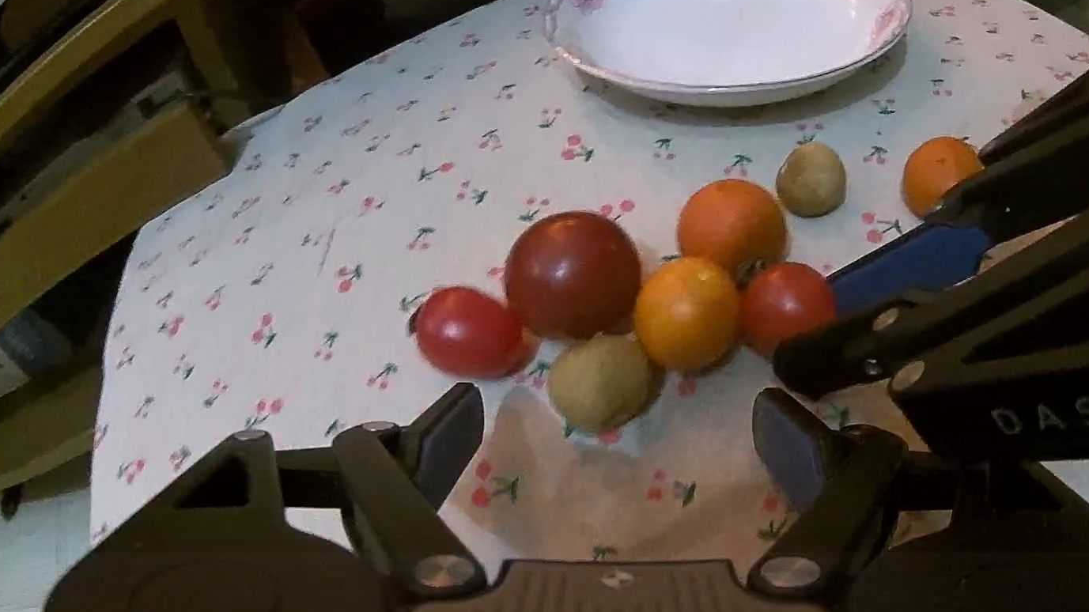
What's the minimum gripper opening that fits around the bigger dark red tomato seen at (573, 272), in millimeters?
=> 40 mm
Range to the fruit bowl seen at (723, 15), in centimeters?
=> 29.6 cm
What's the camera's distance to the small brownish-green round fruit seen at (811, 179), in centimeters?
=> 19.5 cm
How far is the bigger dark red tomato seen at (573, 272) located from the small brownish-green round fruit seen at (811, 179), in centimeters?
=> 9.0 cm
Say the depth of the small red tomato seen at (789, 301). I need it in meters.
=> 0.155 m
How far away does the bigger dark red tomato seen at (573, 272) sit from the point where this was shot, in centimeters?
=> 16.5 cm
